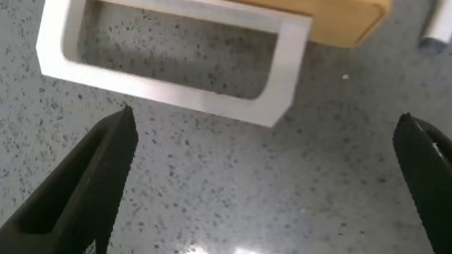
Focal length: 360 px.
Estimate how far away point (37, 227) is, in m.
0.079
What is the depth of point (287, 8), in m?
0.168
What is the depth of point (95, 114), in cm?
24.0
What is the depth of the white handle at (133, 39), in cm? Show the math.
Actual size ≈ 14.3 cm
Edge pixels: (41, 20), (298, 73)
Apparent size = √((298 − 41)² + (73 − 20)²) = 262 px
Depth = focal length × actual size / apparent size = 360 × 14.3 / 262 = 19.6 cm
